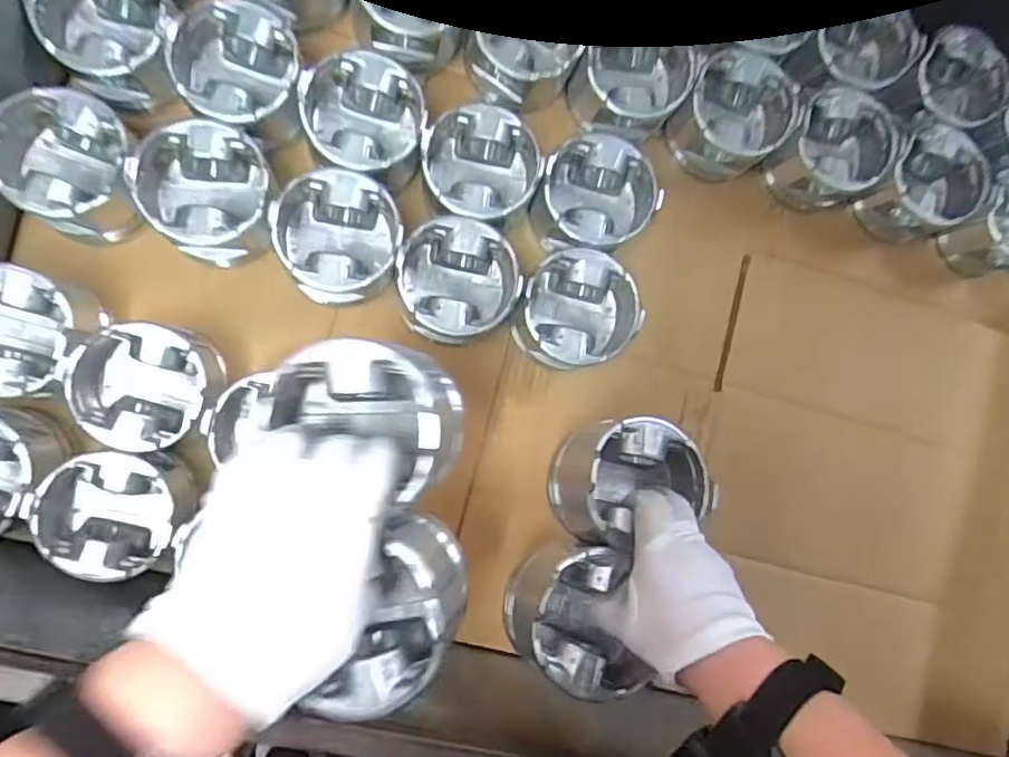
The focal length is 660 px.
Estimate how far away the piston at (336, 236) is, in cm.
55.8
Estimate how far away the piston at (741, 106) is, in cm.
65.9
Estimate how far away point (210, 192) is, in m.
0.508
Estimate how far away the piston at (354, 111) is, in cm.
57.1
